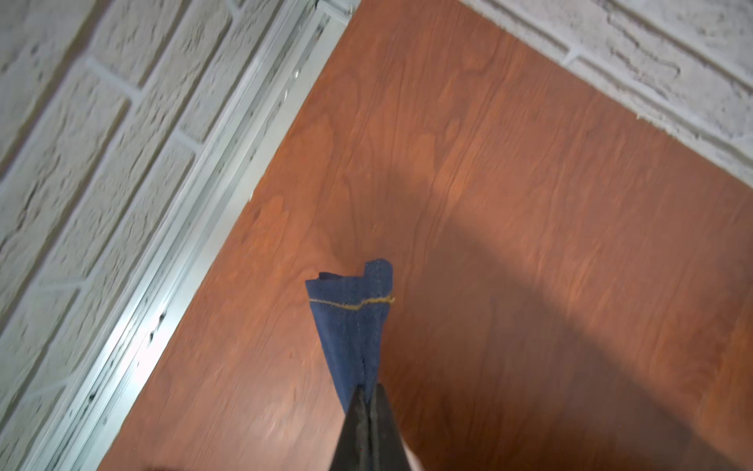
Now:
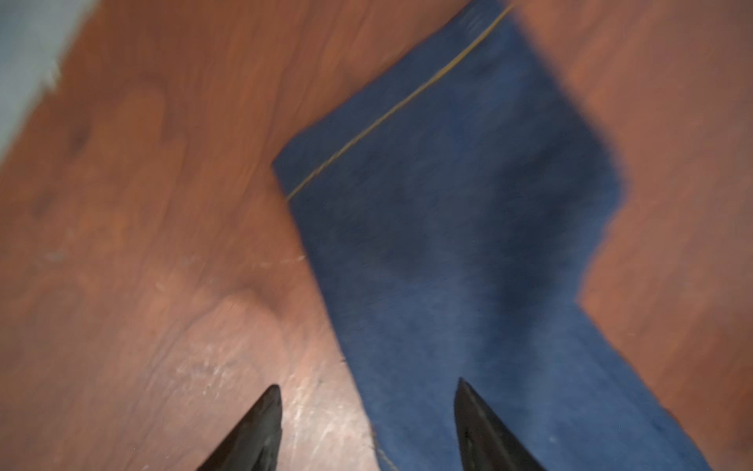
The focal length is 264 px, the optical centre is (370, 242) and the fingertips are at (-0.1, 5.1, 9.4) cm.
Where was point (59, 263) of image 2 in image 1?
[246, 259]
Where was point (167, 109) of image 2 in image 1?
[283, 201]
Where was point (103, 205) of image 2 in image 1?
[262, 236]
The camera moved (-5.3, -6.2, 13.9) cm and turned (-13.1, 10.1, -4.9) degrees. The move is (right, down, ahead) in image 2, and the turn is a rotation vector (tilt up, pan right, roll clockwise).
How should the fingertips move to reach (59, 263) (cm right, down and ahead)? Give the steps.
Match in image 1: (246, 259)
Lens distortion: small
With the camera's turn undone = (246, 259) rotated by (13.1, -10.1, 4.9) degrees = (182, 182)
Disparity in x = 182 - 59 = 123 px
Pixels from centre = 182 - 370 = -188 px
Depth = (focal length * move right - pixels from centre * move ahead) / disparity = (264 * (-5.3) - (-188) * 13.9) / 123 = (-1399.2 - (-2613.2)) / 123 = 1214 / 123 = 9.9 cm
Right of the camera = (x - centre x) * depth / focal length = (59 - 370) * 9.9 / 264 = -11.7 cm
Down from the camera = (y - centre y) * depth / focal length = (263 - 242) * 9.9 / 264 = 0.8 cm
From the fingertips = (right, down, depth) - fingertips = (-11.7, 0.8, 9.9) - (-0.1, 5.1, 9.4) = (-11.6, -4.3, 0.5) cm
Between the fingers? no
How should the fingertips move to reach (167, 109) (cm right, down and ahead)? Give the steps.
Match in image 1: (283, 201)
Lens distortion: small
With the camera's turn undone = (283, 201) rotated by (13.1, -10.1, 4.9) degrees = (226, 118)
Disparity in x = 226 - 167 = 59 px
Pixels from centre = 226 - 370 = -144 px
Depth = (focal length * move right - pixels from centre * move ahead) / disparity = (264 * (-5.3) - (-144) * 13.9) / 59 = (-1399.2 - (-2001.6)) / 59 = 602.4 / 59 = 10.2 cm
Right of the camera: about -7.9 cm
Down from the camera: about -4.8 cm
From the fingertips = (right, down, depth) - fingertips = (-7.9, -4.8, 10.2) - (-0.1, 5.1, 9.4) = (-7.8, -9.9, 0.8) cm
Between the fingers? no
